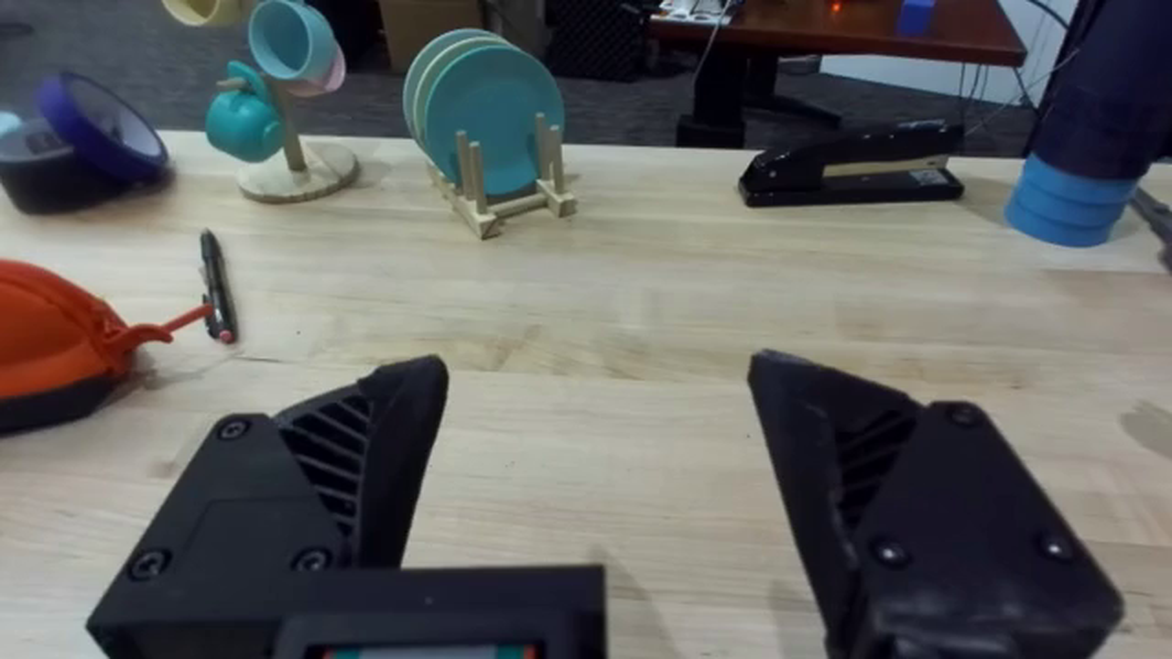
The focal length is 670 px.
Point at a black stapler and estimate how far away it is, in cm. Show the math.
Position in the image: (876, 165)
Edge pixels: (749, 168), (946, 160)
Apparent size = sqrt((946 - 749)^2 + (168 - 160)^2) = 197 px
Real size: about 16.1 cm
Distance from the camera = focal length * real size / apparent size = 670 * 16.1 / 197 = 54.8 cm
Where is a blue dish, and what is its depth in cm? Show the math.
Position in the image: (495, 88)
Edge pixels: (433, 86), (535, 143)
Apparent size = sqrt((535 - 433)^2 + (143 - 86)^2) = 117 px
Real size: about 9.2 cm
Distance from the camera = focal length * real size / apparent size = 670 * 9.2 / 117 = 52.7 cm
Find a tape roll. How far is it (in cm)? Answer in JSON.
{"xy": [96, 119], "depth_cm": 54.0}
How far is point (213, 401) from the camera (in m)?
0.387
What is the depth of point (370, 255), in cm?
50.0
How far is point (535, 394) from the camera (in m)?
0.390
